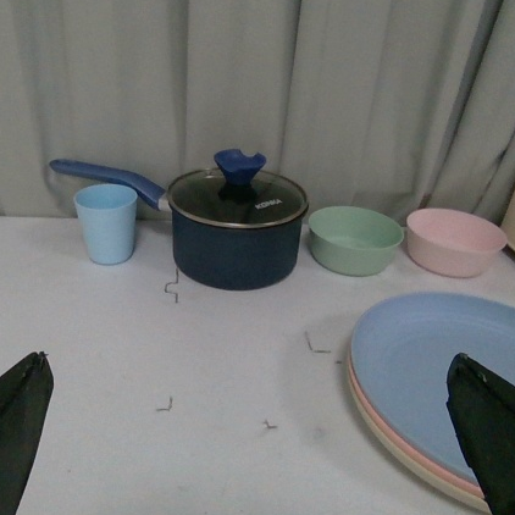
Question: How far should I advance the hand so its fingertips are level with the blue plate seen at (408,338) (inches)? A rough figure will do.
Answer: 12 inches

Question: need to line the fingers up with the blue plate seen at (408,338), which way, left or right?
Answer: right

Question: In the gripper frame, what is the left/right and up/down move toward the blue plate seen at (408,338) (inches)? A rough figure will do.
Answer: right 8 inches and down 10 inches

